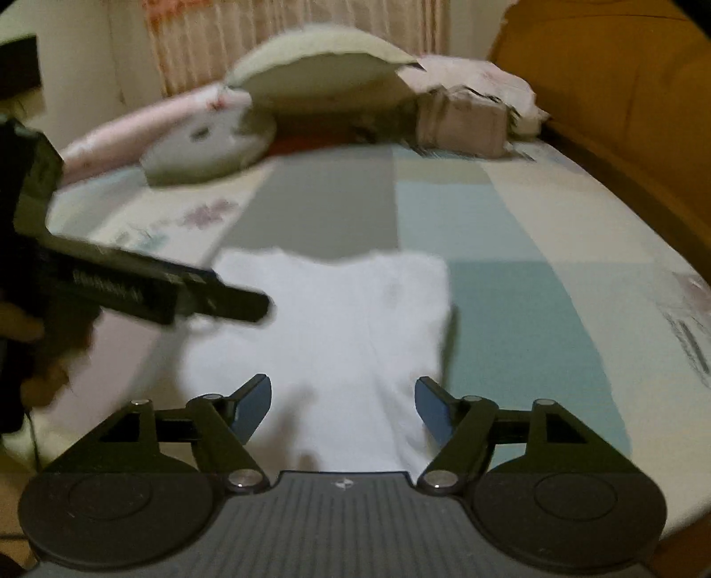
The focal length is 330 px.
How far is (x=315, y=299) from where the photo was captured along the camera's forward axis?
29.1cm

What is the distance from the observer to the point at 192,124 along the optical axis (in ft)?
2.38

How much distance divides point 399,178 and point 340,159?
161 millimetres

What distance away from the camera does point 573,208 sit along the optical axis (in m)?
0.43

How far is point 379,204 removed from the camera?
45.8 centimetres

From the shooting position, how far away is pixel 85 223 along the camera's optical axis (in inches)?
22.89

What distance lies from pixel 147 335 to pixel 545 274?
419 millimetres

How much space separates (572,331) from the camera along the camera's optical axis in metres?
0.25

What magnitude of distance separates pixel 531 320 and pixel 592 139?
682mm

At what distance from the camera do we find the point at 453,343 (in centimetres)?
25.7

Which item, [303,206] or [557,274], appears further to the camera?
[303,206]

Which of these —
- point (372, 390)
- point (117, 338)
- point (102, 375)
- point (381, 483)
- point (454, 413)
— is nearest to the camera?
point (381, 483)

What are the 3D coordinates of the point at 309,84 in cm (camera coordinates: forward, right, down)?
(62.4, -8.0, -50.0)

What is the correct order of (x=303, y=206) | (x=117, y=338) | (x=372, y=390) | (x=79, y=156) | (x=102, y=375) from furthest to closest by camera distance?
1. (x=79, y=156)
2. (x=303, y=206)
3. (x=117, y=338)
4. (x=102, y=375)
5. (x=372, y=390)

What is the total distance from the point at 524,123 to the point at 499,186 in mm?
398

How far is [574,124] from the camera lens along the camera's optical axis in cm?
62.9

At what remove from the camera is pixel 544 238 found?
0.37 m

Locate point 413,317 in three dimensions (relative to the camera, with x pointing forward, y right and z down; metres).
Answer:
(0.244, 0.051, 0.009)

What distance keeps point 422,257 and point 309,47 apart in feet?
1.91

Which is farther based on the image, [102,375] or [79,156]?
[79,156]

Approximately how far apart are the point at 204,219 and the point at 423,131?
1.630ft

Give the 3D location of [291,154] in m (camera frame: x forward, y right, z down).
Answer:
(0.700, -0.122, -0.349)

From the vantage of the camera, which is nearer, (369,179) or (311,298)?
(311,298)
